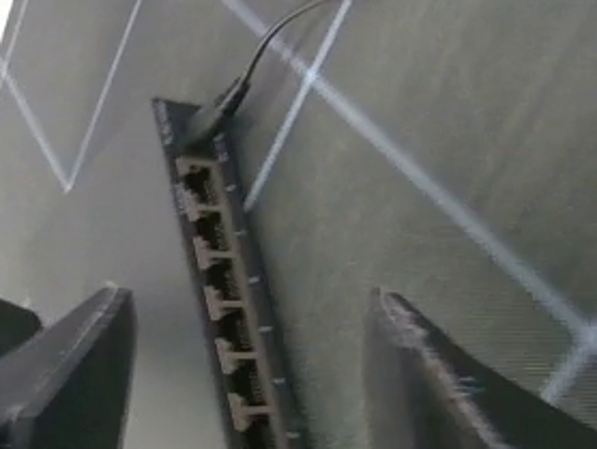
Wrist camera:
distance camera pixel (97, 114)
Roughly 32cm.
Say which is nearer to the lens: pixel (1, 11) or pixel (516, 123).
Pixel (516, 123) is the nearer one.
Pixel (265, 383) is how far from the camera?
22cm or so.
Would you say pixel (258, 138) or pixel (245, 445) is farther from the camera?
Pixel (258, 138) is more distant.
